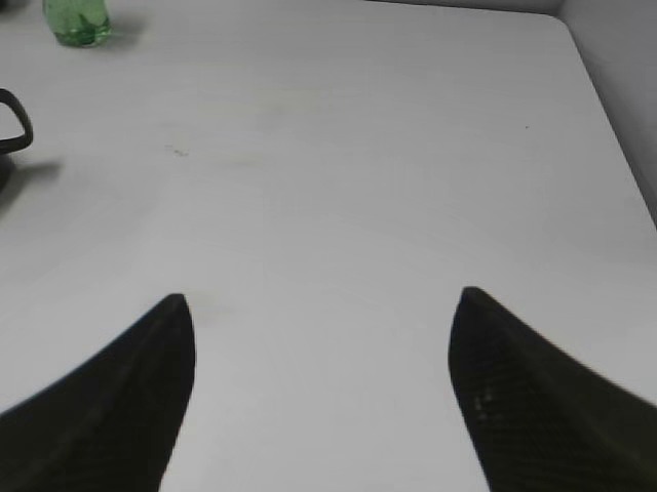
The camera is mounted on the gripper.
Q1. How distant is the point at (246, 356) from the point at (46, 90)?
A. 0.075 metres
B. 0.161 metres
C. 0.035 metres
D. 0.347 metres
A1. D

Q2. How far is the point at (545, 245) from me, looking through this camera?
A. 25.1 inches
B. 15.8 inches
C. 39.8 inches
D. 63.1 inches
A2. B

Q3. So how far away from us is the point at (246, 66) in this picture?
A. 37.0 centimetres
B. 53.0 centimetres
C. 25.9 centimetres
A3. B

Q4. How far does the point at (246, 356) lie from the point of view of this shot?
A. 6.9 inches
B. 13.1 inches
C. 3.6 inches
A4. B

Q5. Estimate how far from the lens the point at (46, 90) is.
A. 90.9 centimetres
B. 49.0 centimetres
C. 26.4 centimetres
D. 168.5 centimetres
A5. B

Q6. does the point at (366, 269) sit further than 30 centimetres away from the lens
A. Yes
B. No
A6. A

